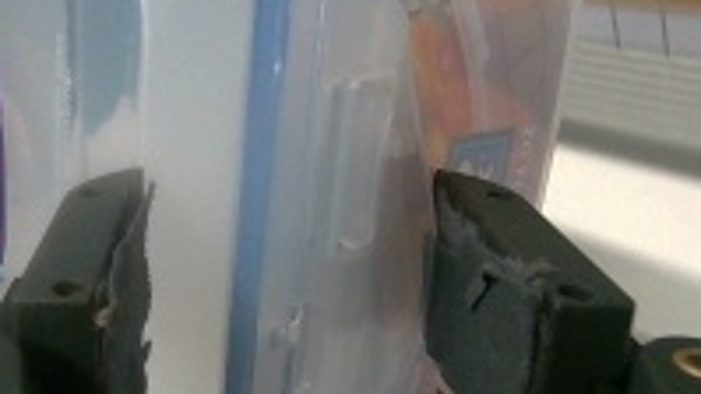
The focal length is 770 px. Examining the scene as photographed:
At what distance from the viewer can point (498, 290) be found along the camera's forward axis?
87mm

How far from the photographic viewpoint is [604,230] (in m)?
0.348

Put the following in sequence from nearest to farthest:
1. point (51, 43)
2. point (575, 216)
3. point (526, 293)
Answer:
point (526, 293), point (51, 43), point (575, 216)

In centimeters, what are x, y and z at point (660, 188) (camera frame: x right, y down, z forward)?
(12.9, -0.4, 35.5)

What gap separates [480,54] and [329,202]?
0.145 feet

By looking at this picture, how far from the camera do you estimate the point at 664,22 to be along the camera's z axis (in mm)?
438

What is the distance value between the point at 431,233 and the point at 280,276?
0.029 metres

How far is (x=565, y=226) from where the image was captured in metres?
0.356

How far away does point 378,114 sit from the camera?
9.1cm

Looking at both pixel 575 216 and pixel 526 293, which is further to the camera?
pixel 575 216

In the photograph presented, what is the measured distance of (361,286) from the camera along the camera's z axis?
9.8 cm

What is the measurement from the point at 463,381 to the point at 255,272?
2.8 cm

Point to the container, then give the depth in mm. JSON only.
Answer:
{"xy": [82, 43], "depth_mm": 125}

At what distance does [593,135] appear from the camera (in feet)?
1.282

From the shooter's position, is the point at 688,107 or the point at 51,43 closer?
the point at 51,43

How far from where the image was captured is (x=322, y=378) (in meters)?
0.096

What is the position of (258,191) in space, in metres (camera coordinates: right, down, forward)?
(-0.010, -0.001, 0.086)

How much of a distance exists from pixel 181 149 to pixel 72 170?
0.052 meters
